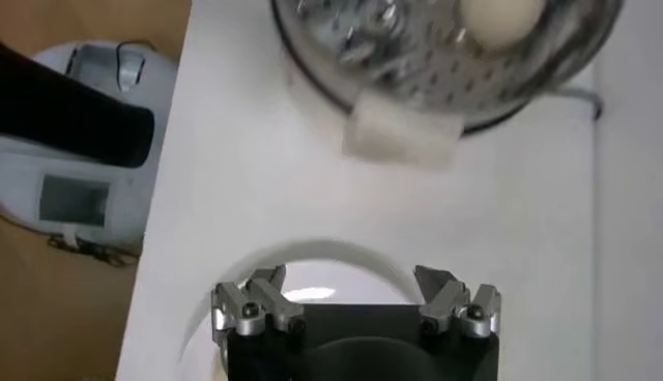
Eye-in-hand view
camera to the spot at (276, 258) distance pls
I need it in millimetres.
I'd say 426 mm.

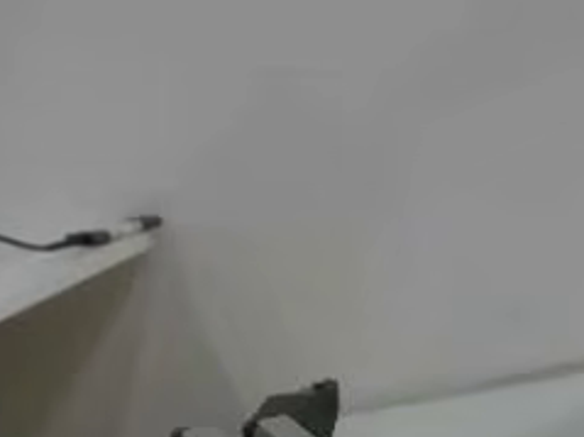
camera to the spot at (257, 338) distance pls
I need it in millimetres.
I'd say 789 mm.

